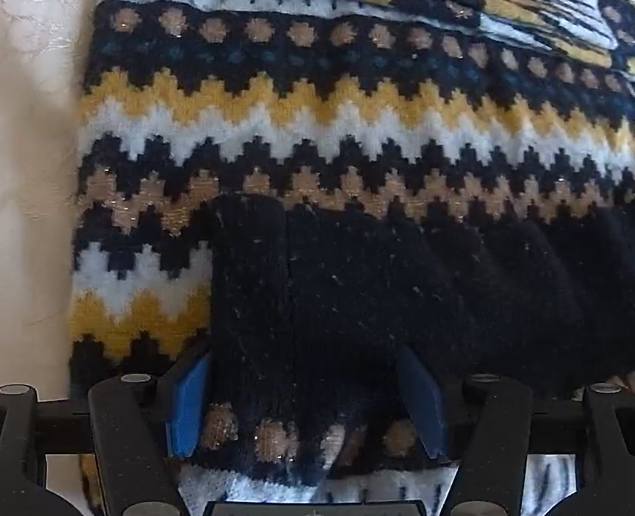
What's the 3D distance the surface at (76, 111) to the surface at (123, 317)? The distance is about 6.7 cm.
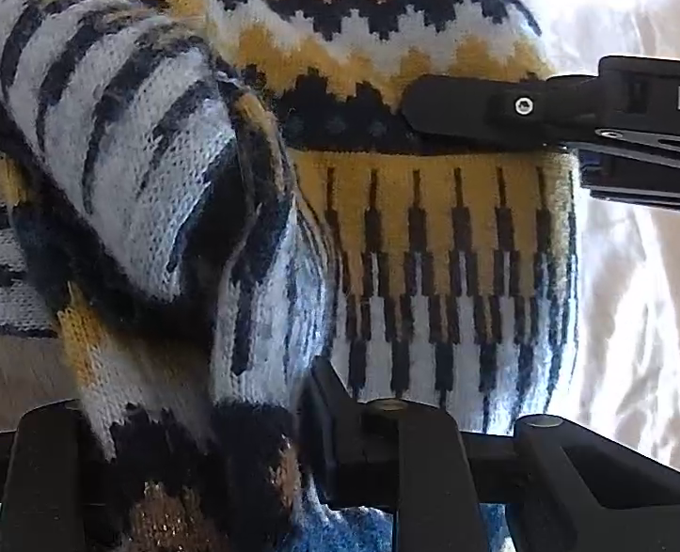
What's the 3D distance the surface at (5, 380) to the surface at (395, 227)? The distance is about 10.0 cm.
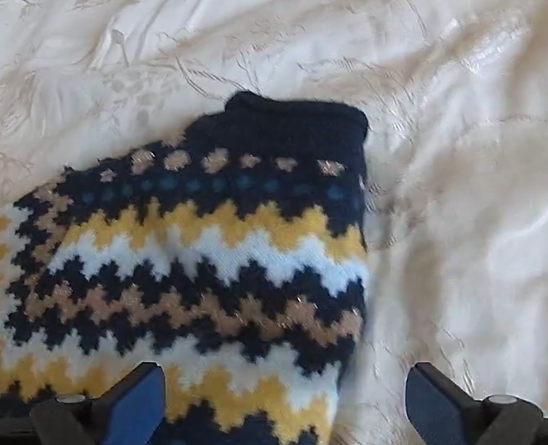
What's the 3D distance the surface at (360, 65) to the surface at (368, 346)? The distance is about 14.6 cm.
